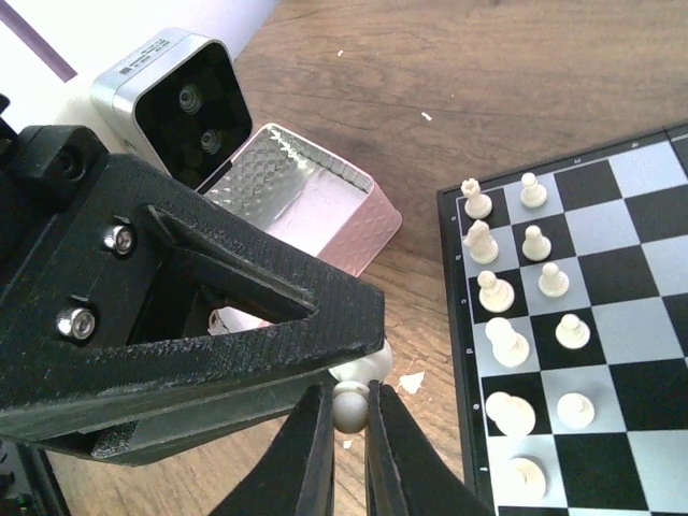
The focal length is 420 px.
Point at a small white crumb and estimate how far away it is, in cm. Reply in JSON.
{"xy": [412, 382], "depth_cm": 27.2}
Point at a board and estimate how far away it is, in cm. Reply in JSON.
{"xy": [613, 217], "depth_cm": 24.1}
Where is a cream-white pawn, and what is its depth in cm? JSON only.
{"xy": [572, 332], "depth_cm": 21.2}
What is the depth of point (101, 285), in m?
0.09
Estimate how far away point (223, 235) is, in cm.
10.0
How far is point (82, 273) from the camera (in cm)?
8.9
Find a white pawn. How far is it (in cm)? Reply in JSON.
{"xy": [553, 284], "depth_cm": 23.1}
